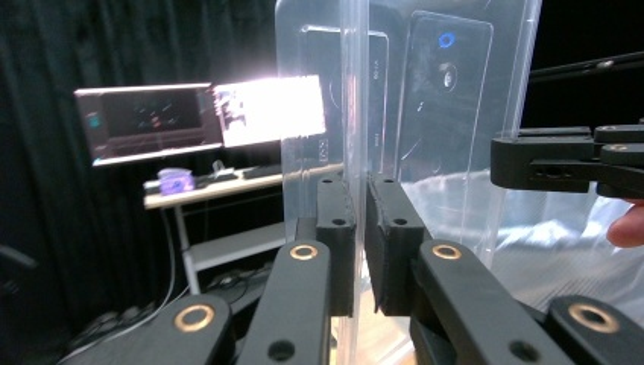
**Depth reading at the spot at 251,250?**
~1.81 m.

**Depth reading at the spot at 453,34?**
~0.17 m.

**Depth reading at the desk at 205,190?**
~1.40 m.

